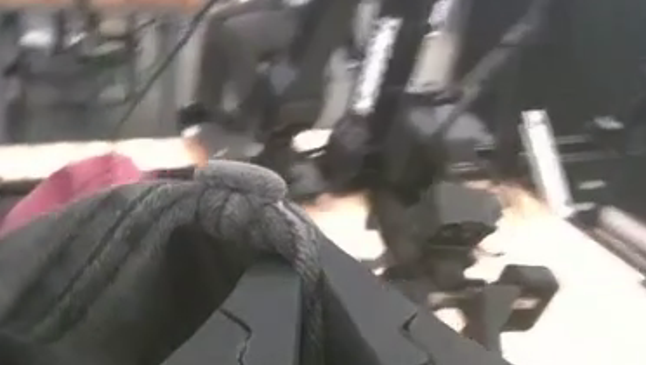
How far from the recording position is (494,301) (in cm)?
43.8

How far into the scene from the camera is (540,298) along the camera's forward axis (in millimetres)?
469

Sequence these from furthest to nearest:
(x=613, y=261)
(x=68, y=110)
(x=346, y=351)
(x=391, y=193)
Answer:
(x=68, y=110)
(x=613, y=261)
(x=391, y=193)
(x=346, y=351)

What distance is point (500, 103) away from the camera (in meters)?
0.839

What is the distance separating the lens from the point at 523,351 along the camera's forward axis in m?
0.538

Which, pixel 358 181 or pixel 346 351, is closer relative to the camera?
pixel 346 351

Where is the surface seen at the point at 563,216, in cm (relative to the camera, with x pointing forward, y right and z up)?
(77.6, 31.0, -4.4)

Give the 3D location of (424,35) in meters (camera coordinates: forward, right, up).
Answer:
(0.465, 0.081, 0.119)

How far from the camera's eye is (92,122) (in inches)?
84.21

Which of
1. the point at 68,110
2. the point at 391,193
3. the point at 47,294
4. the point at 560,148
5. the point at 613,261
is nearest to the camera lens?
the point at 47,294

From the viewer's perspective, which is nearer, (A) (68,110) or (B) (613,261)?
(B) (613,261)

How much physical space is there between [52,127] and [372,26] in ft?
6.256

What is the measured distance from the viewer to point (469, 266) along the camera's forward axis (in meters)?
0.460

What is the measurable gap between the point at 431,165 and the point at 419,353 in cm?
40.6

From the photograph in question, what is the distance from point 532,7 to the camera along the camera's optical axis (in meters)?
0.763

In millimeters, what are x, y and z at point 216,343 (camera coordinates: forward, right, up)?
(64, -12, -19)

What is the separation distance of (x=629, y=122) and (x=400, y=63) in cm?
66.4

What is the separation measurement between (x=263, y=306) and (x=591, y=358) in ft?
1.812

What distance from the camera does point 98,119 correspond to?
85.01 inches

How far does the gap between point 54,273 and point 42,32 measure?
2897mm

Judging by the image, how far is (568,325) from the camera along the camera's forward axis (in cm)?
58.1

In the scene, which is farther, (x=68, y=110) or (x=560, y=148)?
(x=68, y=110)

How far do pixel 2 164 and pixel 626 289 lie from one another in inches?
28.94
